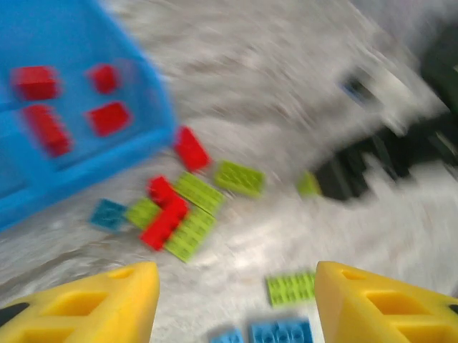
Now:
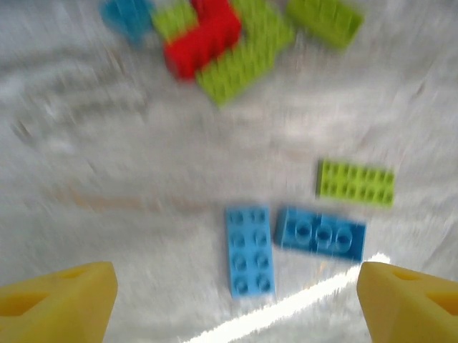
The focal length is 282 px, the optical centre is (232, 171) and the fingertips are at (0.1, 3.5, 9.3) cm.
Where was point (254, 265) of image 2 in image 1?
out of view
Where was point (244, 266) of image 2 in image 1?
out of view
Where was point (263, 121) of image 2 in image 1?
[219, 262]
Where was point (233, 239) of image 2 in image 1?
out of view
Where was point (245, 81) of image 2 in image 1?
[200, 237]
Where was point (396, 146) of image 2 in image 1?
[313, 249]
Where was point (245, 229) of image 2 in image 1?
out of view
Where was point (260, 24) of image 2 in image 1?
[200, 195]
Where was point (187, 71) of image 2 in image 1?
[158, 245]
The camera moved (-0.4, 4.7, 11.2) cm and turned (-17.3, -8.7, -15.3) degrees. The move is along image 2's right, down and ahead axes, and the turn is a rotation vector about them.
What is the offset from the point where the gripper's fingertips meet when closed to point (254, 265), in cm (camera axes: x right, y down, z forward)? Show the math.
In image 1: out of view, so can't triangulate
Depth ~ 20.3 cm
Right of the camera = (x - centre x) * depth / focal length = (254 - 232) * 20.3 / 282 = 1.6 cm
Down from the camera = (y - centre y) * depth / focal length = (265 - 171) * 20.3 / 282 = 6.8 cm
Offset = (right, down, depth) - fingertips = (1.6, 6.8, 20.3) - (0.1, 3.5, 9.3) = (1.5, 3.3, 11.0) cm
Between the fingers? no
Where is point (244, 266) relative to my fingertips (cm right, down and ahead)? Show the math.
In image 1: out of view, so can't triangulate
Depth ~ 20.1 cm
Right of the camera = (x - centre x) * depth / focal length = (244 - 232) * 20.1 / 282 = 0.9 cm
Down from the camera = (y - centre y) * depth / focal length = (266 - 171) * 20.1 / 282 = 6.8 cm
Offset = (right, down, depth) - fingertips = (0.9, 6.8, 20.1) - (0.1, 3.5, 9.3) = (0.8, 3.3, 10.8) cm
Between the fingers? no
